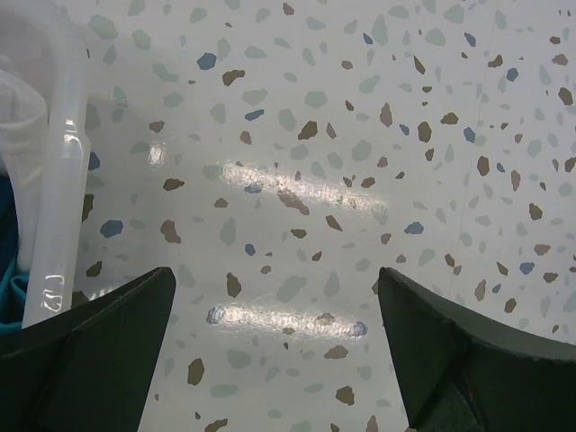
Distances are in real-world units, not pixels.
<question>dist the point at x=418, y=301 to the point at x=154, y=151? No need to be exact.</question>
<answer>About 22 cm</answer>
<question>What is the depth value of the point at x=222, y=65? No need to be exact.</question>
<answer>About 27 cm</answer>
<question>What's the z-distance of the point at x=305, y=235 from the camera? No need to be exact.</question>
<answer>About 29 cm</answer>
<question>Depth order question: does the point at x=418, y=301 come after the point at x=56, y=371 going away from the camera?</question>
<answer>Yes</answer>
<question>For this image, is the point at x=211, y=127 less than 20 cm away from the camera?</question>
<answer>No</answer>
